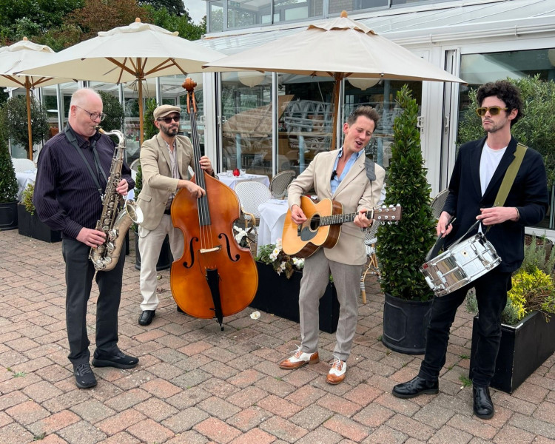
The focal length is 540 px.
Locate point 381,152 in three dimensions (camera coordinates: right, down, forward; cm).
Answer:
(155, -104, 799)

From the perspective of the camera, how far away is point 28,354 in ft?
13.6

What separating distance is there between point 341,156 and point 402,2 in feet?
18.4

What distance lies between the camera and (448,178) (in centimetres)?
718

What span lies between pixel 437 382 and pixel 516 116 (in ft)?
5.79

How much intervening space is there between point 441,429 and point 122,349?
2455 millimetres

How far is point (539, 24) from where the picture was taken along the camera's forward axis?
19.6ft

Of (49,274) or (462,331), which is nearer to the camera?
(462,331)

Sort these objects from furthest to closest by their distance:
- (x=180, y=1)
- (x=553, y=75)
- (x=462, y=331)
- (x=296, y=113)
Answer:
1. (x=180, y=1)
2. (x=296, y=113)
3. (x=553, y=75)
4. (x=462, y=331)

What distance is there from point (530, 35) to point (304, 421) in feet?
17.2

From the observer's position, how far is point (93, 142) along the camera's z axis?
367 centimetres

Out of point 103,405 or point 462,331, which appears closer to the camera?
point 103,405

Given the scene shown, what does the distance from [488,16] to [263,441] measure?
595 centimetres

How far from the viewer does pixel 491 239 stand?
3133 mm

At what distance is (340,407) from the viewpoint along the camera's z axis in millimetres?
3406

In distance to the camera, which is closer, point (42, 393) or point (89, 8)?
point (42, 393)

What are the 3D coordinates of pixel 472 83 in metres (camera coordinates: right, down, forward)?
(2.50, -1.78, 6.88)

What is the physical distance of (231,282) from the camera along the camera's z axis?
4.38 meters

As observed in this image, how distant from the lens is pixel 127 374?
3.84 m

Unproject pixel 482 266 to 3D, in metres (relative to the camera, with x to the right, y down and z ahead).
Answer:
(1.14, 0.24, 2.98)

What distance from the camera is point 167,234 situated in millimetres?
4977

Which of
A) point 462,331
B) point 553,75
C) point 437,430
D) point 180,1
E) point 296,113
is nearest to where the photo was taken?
point 437,430

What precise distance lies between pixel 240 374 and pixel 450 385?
57.4 inches
